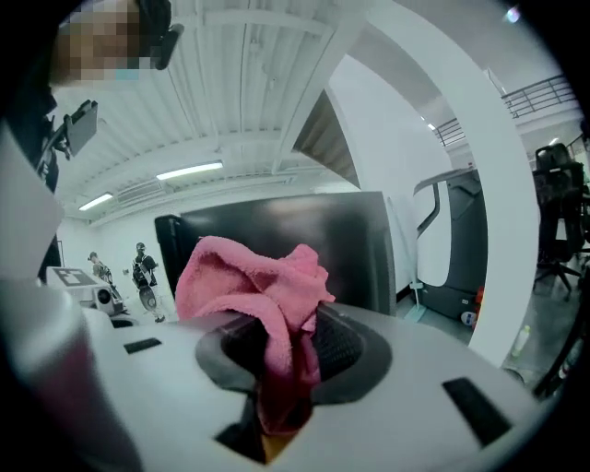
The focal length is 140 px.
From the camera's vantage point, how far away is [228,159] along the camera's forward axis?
2.595 meters

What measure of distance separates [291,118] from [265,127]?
2.056 feet

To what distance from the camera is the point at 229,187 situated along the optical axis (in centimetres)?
314.4

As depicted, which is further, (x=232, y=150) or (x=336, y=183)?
(x=336, y=183)

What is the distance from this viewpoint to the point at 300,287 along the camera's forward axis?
93 millimetres

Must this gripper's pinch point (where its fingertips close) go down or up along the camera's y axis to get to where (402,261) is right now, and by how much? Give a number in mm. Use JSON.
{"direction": "down", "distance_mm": 213}

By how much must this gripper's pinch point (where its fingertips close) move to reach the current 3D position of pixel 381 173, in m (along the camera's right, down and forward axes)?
(0.840, -0.618, 1.010)

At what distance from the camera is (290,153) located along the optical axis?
2533mm

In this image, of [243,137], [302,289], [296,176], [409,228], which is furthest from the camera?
[296,176]

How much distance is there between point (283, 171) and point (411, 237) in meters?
2.870

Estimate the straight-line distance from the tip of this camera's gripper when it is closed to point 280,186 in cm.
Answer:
395.7

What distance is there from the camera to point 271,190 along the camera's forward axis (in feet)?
12.226

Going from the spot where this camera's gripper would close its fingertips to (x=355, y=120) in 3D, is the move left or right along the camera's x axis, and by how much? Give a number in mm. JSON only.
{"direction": "right", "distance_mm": 628}

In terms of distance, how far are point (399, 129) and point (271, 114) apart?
1835 millimetres

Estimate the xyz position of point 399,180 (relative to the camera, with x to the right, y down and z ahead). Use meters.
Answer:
(1.129, -0.567, 1.201)

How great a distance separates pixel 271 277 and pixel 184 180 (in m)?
3.975

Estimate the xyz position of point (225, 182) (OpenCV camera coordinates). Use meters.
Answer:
(-1.632, -1.258, 3.129)

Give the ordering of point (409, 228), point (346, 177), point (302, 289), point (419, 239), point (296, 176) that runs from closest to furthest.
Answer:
point (302, 289) < point (419, 239) < point (409, 228) < point (346, 177) < point (296, 176)

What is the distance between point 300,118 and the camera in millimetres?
1601

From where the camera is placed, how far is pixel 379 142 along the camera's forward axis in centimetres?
115.0

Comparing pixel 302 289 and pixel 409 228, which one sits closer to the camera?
pixel 302 289

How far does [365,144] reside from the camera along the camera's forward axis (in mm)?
1084

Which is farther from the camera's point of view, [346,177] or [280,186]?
[280,186]

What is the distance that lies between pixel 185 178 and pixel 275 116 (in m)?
2.510

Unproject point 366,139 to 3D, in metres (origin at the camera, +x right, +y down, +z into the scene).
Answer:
(0.711, -0.905, 1.093)

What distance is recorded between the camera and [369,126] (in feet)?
3.700

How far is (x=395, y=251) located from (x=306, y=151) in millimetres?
2368
